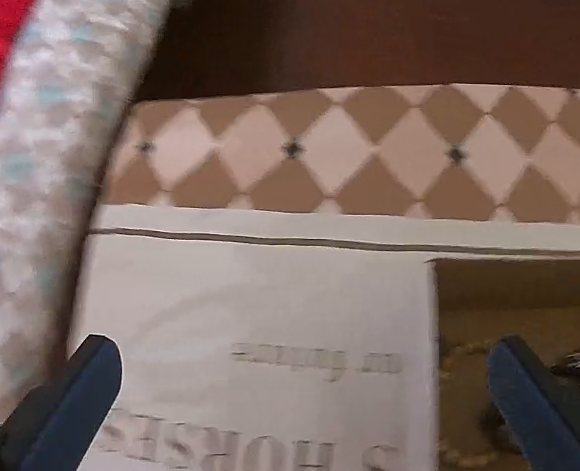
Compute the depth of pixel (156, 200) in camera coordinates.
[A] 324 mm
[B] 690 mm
A
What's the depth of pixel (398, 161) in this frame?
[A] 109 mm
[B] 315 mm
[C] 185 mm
B
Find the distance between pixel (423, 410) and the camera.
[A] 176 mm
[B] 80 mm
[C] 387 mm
A
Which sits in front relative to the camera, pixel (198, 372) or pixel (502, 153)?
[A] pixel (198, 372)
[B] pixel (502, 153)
A
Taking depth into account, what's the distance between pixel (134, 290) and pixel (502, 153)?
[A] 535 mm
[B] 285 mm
B
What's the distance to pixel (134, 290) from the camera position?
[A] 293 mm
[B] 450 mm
A
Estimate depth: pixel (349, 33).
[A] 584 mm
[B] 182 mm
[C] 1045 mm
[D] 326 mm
C
